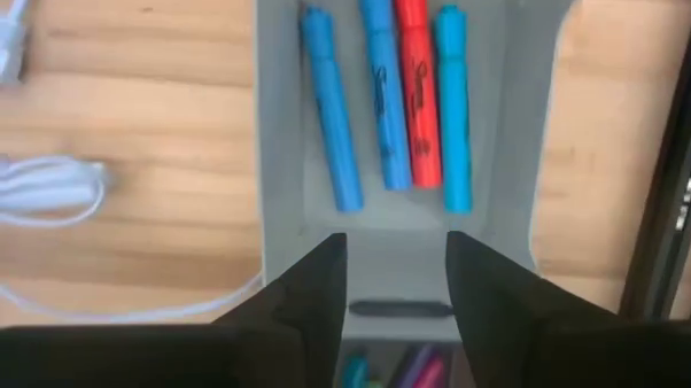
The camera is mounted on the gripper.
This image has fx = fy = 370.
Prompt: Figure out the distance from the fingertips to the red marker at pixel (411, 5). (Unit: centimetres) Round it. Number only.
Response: 15

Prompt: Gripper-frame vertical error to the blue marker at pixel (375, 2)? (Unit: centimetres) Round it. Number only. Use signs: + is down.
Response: -8

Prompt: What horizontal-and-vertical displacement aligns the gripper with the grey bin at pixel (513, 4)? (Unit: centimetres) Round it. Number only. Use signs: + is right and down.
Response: (7, -8)

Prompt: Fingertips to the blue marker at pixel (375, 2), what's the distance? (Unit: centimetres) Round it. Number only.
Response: 15

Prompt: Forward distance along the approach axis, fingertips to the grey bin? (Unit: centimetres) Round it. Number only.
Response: 13

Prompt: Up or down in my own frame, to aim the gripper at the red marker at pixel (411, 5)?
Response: up

